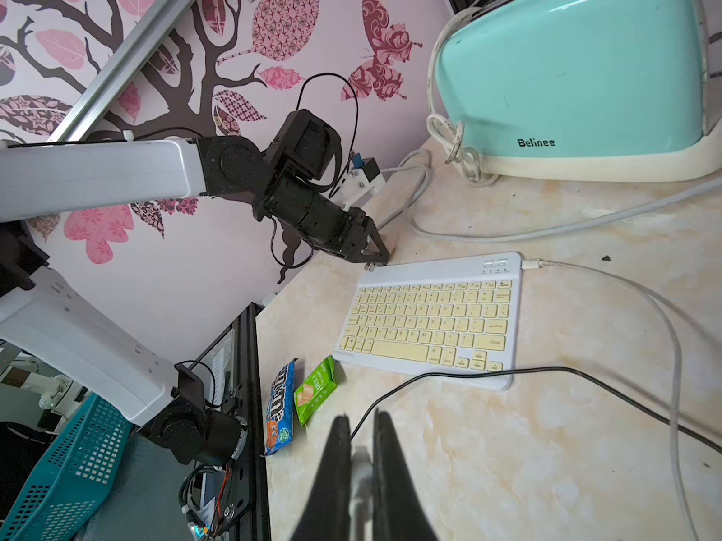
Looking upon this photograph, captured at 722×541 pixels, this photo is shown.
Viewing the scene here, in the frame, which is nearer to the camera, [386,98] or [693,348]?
[693,348]

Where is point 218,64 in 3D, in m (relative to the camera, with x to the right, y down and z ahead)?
(-0.247, -0.334, 0.511)

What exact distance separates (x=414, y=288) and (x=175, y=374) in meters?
0.338

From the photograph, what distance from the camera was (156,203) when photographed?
1.900 feet

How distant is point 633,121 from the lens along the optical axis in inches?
10.70

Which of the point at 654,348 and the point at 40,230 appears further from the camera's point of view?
the point at 40,230

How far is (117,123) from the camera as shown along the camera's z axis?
19.77 inches

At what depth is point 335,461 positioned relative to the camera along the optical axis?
76mm

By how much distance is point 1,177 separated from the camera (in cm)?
24.9

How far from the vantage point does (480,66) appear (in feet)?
1.072

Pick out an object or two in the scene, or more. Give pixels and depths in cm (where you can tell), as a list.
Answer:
- thin white cable (360, 469)
- small white plug (534, 265): 34.1 cm

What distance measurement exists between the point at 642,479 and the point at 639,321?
0.112 metres

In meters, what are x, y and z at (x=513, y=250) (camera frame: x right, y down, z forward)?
(0.185, -0.023, 0.371)

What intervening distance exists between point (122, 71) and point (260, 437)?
0.563 metres

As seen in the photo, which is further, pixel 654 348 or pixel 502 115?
pixel 502 115

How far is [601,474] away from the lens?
0.741 ft

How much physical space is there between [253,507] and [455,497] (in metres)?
0.270

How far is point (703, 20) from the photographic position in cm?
21.5
